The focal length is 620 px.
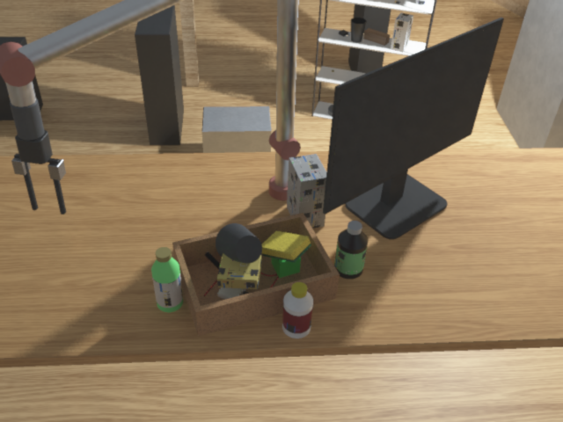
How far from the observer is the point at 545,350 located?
2310 mm

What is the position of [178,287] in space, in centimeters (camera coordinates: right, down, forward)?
(-20.7, 15.4, 124.0)

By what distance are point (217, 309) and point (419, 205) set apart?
1.994 feet

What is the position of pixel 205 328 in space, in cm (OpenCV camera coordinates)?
(-15.0, 23.2, 122.0)

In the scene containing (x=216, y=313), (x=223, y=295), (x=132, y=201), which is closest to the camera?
(x=216, y=313)

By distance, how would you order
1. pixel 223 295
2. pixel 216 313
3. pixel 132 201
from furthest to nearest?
pixel 132 201 > pixel 223 295 > pixel 216 313

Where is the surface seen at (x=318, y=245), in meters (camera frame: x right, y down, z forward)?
(0.078, 0.074, 1.322)

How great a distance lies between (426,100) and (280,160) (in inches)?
14.30

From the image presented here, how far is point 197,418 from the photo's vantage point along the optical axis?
206.4 cm

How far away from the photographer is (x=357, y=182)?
135.7 centimetres

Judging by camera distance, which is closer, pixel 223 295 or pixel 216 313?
pixel 216 313

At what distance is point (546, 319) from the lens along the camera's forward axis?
1.29m

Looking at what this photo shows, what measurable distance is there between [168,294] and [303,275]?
29.9cm

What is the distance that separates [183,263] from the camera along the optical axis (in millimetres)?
1272

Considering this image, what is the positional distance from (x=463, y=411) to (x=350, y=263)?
108.4cm

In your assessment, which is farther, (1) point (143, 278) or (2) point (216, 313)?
(1) point (143, 278)

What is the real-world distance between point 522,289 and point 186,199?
81.0 centimetres

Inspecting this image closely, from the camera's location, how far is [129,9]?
1.07m

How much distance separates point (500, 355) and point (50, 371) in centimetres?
163.0

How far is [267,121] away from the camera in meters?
2.96

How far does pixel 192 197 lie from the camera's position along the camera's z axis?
1.54 meters

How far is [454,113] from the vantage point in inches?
57.92
